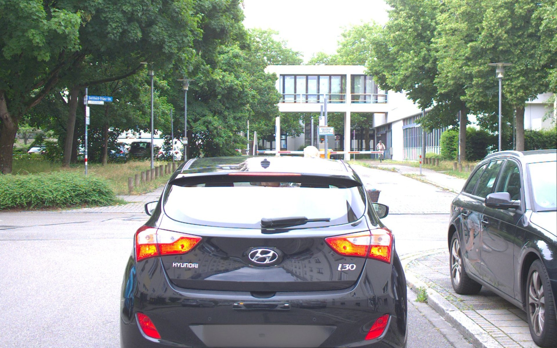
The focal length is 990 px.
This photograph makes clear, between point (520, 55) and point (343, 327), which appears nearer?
point (343, 327)

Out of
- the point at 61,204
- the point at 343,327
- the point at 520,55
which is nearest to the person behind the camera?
the point at 343,327

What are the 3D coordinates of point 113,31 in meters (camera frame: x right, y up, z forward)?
(-4.93, 4.18, 30.10)

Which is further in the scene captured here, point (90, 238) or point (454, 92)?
point (454, 92)

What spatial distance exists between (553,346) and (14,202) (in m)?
19.7

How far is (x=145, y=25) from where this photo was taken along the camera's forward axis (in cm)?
3019

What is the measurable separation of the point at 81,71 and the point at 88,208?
1189cm

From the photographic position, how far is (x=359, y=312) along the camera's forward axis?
5.70m

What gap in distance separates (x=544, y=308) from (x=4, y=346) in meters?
4.18

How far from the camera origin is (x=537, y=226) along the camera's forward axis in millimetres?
7723

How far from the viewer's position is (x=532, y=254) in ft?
24.5

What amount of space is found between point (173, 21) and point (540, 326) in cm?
2521

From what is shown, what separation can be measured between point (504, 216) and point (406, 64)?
4189 centimetres

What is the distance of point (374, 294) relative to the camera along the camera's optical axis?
5599 millimetres

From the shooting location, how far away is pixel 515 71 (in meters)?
43.1

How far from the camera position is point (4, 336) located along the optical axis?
8.24 metres

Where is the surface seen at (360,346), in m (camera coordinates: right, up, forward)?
(0.49, -1.01, 5.75)

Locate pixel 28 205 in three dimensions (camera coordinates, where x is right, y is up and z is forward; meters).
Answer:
(-6.27, -0.87, 25.08)

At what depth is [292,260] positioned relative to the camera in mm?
5638

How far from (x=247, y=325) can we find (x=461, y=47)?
4231 cm

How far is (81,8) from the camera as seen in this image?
2939cm

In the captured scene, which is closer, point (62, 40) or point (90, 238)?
point (90, 238)

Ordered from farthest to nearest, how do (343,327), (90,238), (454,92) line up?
(454,92) > (90,238) > (343,327)
